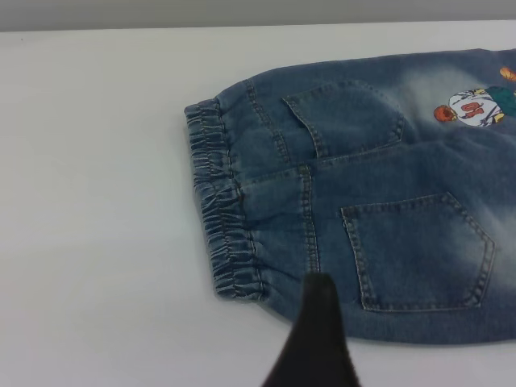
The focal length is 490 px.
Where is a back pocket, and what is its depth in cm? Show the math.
Location: (425, 255)
Opposite edges: (356, 264), (494, 245)
Apparent size = sqrt((494 - 356)^2 + (264 - 245)^2) = 139 px
Actual size: about 13.2 cm
Depth = focal length * actual size / apparent size = 490 * 13.2 / 139 = 46.5 cm
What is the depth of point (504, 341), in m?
0.454
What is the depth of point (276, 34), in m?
0.709
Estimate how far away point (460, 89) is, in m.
0.620
